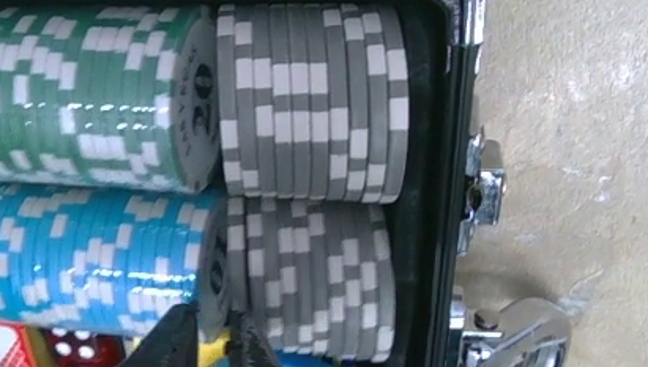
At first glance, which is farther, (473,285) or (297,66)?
(473,285)

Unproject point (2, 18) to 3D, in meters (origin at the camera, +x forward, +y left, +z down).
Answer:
(0.135, 0.067, -0.034)

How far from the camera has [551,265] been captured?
18.8cm

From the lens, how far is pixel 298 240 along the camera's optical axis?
14.6 centimetres

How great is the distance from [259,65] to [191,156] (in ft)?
0.084

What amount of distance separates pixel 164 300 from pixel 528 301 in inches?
3.69

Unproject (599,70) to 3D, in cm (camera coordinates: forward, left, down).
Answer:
(16.0, -6.1, -2.5)

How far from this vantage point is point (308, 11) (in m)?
0.129

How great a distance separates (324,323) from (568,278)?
0.078 m

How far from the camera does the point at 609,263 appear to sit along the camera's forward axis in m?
0.185

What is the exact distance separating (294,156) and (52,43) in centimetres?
5.3

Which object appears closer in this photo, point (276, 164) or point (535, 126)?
point (276, 164)

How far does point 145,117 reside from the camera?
126 mm

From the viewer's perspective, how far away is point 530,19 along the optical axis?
0.512 ft

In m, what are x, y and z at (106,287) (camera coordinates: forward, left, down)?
(0.150, 0.050, 0.024)

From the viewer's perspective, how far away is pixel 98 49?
0.128m

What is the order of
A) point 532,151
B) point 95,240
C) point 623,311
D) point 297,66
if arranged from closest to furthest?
point 297,66, point 95,240, point 532,151, point 623,311

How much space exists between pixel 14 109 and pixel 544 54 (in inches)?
4.54

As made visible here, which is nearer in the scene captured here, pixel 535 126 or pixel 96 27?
pixel 96 27

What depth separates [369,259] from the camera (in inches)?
5.65

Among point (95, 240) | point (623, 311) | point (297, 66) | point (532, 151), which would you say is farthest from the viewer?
point (623, 311)

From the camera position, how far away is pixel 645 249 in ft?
0.596
